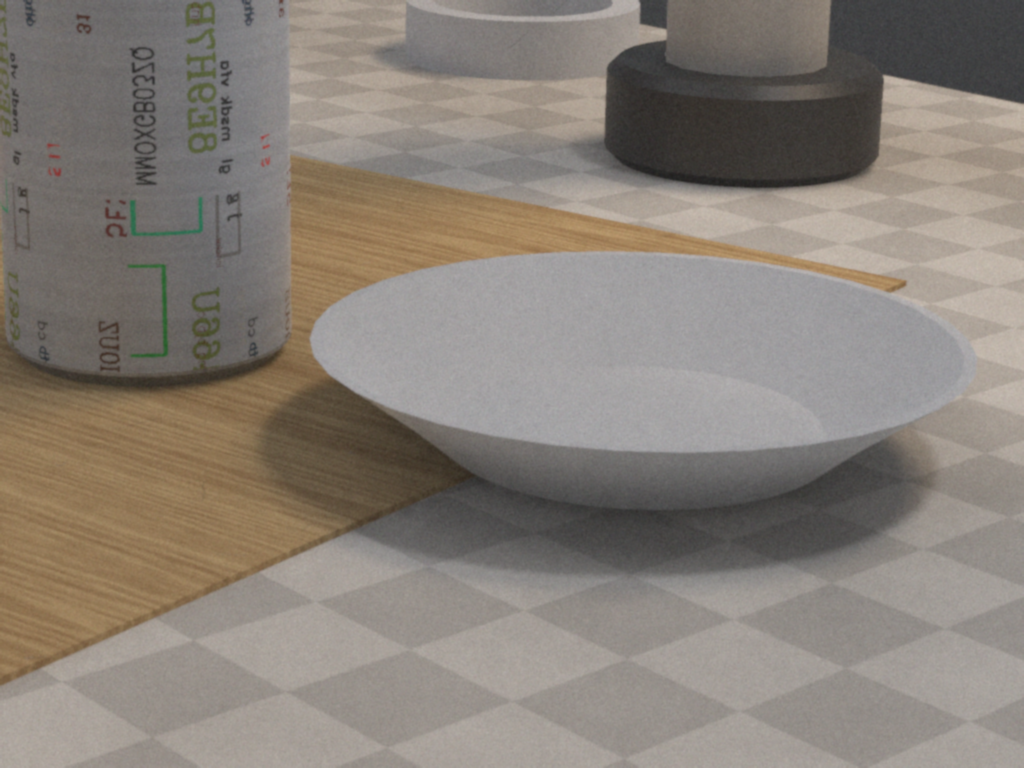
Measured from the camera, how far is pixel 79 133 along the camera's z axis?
601mm

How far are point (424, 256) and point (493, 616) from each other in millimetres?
263

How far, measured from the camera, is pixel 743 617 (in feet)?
1.64

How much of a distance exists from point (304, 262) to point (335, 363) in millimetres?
173

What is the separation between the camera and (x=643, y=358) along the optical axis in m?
0.64

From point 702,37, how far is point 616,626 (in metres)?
0.40

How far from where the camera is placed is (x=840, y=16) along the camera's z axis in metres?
5.22

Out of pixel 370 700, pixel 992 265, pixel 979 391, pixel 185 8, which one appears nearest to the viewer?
pixel 370 700

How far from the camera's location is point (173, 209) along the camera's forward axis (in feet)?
1.99

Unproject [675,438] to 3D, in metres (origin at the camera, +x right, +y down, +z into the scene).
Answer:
(0.038, 0.013, 0.584)

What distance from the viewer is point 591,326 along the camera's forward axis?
64.4cm

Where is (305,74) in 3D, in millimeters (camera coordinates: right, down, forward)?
(-84, -126, 1010)

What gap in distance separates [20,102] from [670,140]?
29.3cm

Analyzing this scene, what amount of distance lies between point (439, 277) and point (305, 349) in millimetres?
44

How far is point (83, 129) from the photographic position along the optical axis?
600mm

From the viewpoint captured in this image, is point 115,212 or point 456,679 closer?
point 456,679

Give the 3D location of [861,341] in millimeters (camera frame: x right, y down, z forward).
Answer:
(87, -11, 618)

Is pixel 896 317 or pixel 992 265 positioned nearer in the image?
pixel 896 317

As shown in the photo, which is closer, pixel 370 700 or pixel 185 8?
pixel 370 700

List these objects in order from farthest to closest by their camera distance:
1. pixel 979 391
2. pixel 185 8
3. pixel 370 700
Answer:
pixel 979 391
pixel 185 8
pixel 370 700

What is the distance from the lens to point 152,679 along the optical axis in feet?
1.53

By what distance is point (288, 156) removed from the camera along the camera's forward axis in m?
0.64

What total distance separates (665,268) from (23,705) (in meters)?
0.26
